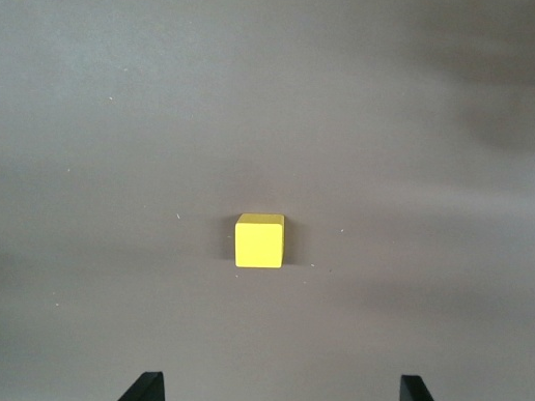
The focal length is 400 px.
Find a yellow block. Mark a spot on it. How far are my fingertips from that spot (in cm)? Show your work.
Where the fingertips would meet: at (286, 385), depth: about 16.4 cm
Yellow block: at (260, 231), depth: about 42.4 cm
Forward = object depth - fingertip depth = 42.4 - 16.4 = 26.0 cm
Right of the fingertips: about -4.4 cm
Down from the fingertips: about -6.8 cm
Distance = sqrt(forward^2 + right^2 + down^2) = sqrt(26.0^2 + (-4.4)^2 + (-6.8)^2) = 27.2 cm
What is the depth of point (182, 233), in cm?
47.5
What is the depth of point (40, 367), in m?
0.521
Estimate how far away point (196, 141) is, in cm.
44.5
